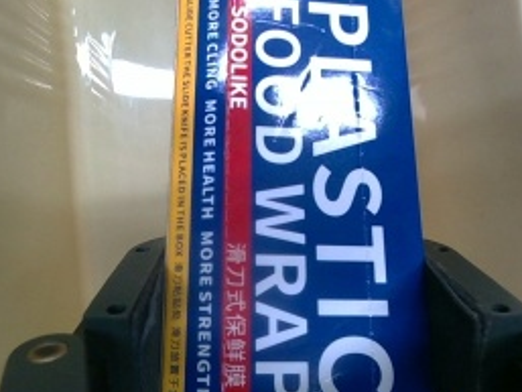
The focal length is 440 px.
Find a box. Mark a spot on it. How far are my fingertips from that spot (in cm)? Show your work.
Where the fingertips would meet: at (281, 271), depth ≈ 11.4 cm
Box: at (301, 250), depth ≈ 8.9 cm
Forward = object depth - fingertip depth = 8.9 - 11.4 = -2.5 cm
Right of the fingertips ≈ 0.2 cm
Down from the fingertips ≈ -0.6 cm
Straight-line distance = √(forward² + right² + down²) = √((-2.5)² + 0.2² + (-0.6)²) = 2.6 cm
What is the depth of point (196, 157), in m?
0.091
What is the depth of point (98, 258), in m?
0.241
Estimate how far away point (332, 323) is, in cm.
8.6
